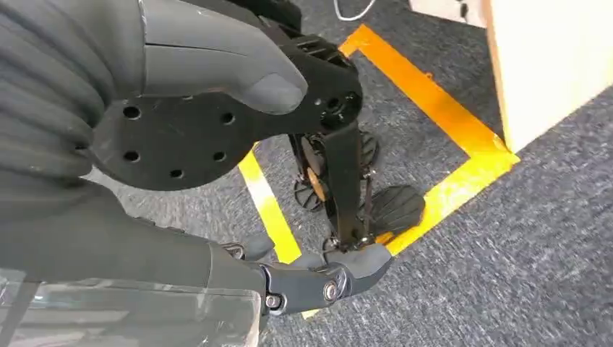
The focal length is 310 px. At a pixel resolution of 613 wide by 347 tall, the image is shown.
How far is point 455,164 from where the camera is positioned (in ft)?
2.216

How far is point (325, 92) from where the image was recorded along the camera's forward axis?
0.325m

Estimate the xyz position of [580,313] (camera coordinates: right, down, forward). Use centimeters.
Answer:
(43.8, 22.0, 49.6)

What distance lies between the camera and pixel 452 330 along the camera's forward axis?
0.569 m

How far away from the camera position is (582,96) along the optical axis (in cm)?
58.2

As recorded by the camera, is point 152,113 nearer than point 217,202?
Yes

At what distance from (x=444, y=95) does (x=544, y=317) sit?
494 millimetres

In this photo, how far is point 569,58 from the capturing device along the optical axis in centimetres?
48.2

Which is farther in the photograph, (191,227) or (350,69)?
(191,227)

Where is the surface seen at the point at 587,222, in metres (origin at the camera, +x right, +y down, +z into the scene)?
(0.483, 0.080, 0.533)

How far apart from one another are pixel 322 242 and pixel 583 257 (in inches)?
19.61

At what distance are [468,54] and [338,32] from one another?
416 mm

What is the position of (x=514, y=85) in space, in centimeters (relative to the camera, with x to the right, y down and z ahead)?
(31.3, -13.6, 46.8)

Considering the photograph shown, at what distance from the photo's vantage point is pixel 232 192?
39.47 inches

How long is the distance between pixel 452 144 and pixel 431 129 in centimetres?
6.3

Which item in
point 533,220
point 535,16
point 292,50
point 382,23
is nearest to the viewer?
point 292,50

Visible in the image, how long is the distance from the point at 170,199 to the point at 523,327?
42.00 inches

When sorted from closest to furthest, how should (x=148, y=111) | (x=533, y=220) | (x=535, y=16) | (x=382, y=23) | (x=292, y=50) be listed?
(x=148, y=111)
(x=292, y=50)
(x=535, y=16)
(x=533, y=220)
(x=382, y=23)

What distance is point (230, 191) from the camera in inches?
39.78

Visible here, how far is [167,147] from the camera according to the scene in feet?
0.723

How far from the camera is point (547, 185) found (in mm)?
580

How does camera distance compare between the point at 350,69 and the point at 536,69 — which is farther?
the point at 536,69

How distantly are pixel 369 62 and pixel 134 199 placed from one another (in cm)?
101.5
